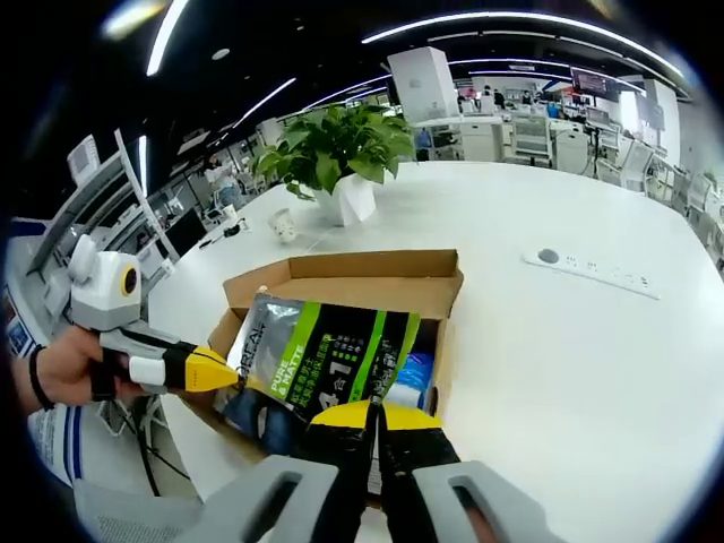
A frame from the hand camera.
what depth is the surface at 430,423 at
8.6 cm

Distance of the surface at 404,184 relative to the surface at 195,218?
233.5 cm

Report the point-to-point distance between the surface at 525,296 and the surface at 312,324.
28.1 cm

Does the surface at 524,284 fall at a range of less than 10 cm from the camera? Write 1 for yes and 0 for no.
0

What's the distance to the surface at 195,218 from the camera position?
189.5 cm

What's the distance to the surface at 525,296 from the camera position?
28.4 cm

How far does the surface at 524,284 sit from the surface at 373,166?
37.5 cm

